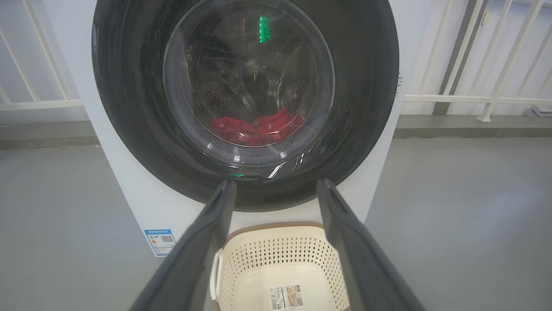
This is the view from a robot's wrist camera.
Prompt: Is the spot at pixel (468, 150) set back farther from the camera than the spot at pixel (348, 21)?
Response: Yes

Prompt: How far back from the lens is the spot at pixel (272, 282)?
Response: Seen from the camera, the spot at pixel (272, 282) lies at a depth of 529 millimeters.

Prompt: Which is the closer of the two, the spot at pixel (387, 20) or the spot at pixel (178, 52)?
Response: Of the spot at pixel (387, 20) and the spot at pixel (178, 52), the one in front from the camera's view is the spot at pixel (387, 20).

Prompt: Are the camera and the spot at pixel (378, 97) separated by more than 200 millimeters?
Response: Yes

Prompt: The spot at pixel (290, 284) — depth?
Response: Along the camera's viewing axis, the spot at pixel (290, 284) is 529 millimeters out.

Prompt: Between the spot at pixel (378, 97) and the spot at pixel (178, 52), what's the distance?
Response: The segment joining the spot at pixel (378, 97) and the spot at pixel (178, 52) has a length of 337 millimeters.

